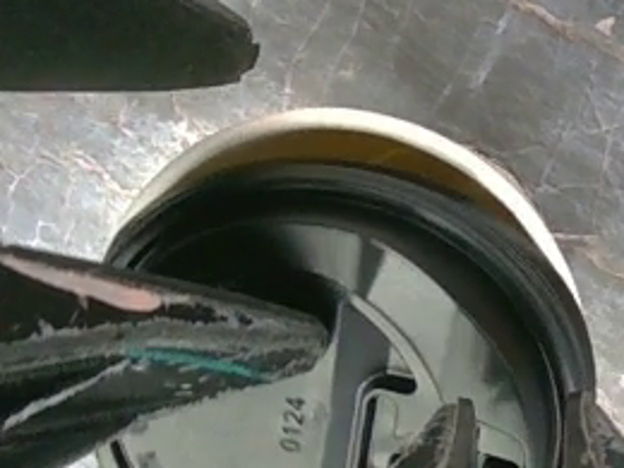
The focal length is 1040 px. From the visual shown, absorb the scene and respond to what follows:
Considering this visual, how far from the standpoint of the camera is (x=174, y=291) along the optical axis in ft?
0.47

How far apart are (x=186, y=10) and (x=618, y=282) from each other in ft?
0.49

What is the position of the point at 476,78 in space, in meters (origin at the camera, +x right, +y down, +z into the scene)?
(0.045, -0.042, 0.278)

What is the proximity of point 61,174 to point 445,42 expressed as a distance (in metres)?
0.12

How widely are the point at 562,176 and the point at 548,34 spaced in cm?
3.7

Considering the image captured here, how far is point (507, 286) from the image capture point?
16.2 centimetres

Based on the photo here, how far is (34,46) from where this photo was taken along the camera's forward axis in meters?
0.18

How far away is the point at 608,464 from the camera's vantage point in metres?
0.11

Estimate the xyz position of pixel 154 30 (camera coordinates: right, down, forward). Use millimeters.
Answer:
(-24, -33, 181)

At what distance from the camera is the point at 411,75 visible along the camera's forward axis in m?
0.28

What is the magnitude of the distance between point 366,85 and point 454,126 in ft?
0.09

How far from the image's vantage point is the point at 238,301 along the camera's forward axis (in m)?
0.15

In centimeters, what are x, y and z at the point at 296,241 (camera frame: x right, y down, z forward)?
(-0.1, 0.1, 16.5)

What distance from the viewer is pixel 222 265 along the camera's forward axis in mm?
172

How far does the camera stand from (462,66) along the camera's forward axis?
0.28 meters

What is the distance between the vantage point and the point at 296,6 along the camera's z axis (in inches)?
11.41
